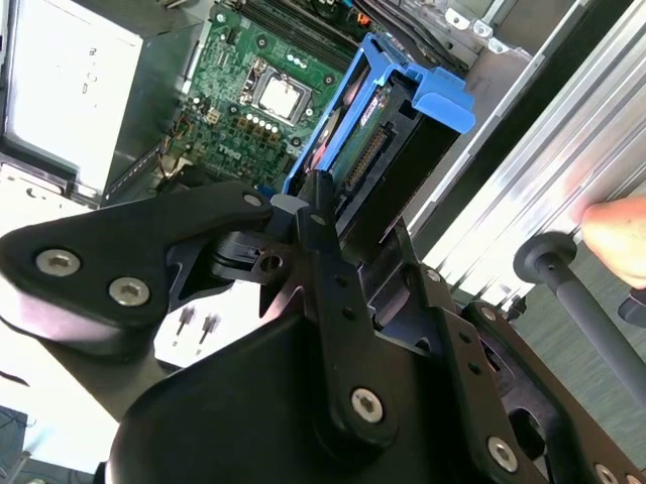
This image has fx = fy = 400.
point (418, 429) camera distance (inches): 3
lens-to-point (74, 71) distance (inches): 11
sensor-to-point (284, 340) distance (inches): 3
